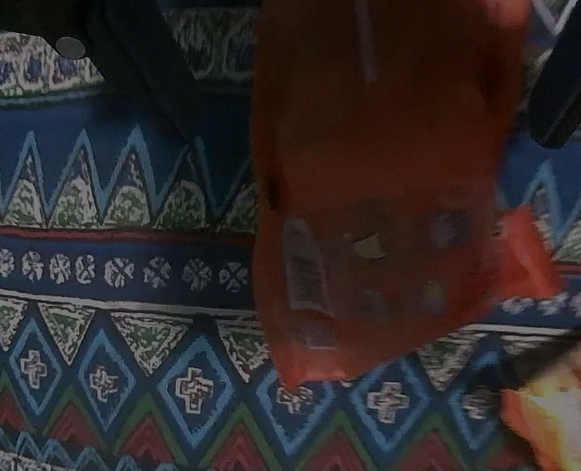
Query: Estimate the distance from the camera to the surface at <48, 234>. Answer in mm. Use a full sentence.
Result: Along the camera's viewing axis, the surface at <48, 234> is 151 mm out.
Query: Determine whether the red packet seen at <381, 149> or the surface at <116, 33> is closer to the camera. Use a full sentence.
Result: Checking the red packet seen at <381, 149> against the surface at <116, 33>, the one with less depth is the surface at <116, 33>.
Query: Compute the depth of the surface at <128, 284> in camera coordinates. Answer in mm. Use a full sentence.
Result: The photo places the surface at <128, 284> at a depth of 150 mm.
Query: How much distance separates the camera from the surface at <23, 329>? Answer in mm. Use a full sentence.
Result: Seen from the camera, the surface at <23, 329> lies at a depth of 154 mm.
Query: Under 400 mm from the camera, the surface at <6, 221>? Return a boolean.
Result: True
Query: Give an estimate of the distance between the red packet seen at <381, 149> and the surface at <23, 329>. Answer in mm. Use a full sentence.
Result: The actual distance between the red packet seen at <381, 149> and the surface at <23, 329> is close to 152 mm.
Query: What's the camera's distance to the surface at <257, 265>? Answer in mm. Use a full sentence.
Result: The camera sees the surface at <257, 265> at a depth of 134 mm.
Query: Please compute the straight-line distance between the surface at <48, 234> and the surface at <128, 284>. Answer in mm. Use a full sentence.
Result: The surface at <128, 284> lies at a distance from the surface at <48, 234> of about 39 mm.
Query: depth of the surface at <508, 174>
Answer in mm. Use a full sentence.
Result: The surface at <508, 174> is at a depth of 137 mm.
